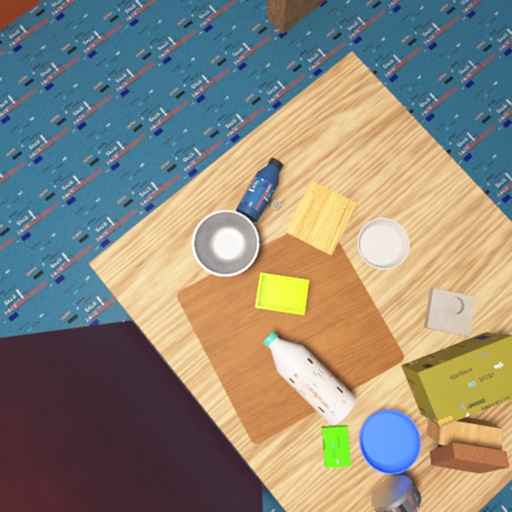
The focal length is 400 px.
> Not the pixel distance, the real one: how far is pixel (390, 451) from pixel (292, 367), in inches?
10
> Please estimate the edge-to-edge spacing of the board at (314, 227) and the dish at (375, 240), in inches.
1
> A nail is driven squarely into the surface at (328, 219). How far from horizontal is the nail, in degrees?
90
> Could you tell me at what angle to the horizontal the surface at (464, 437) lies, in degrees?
0
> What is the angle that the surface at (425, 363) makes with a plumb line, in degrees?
0
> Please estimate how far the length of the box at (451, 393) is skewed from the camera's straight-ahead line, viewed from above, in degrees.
70
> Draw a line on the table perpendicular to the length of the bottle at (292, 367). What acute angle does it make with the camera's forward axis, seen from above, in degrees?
44
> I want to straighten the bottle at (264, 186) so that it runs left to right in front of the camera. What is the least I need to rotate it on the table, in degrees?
61
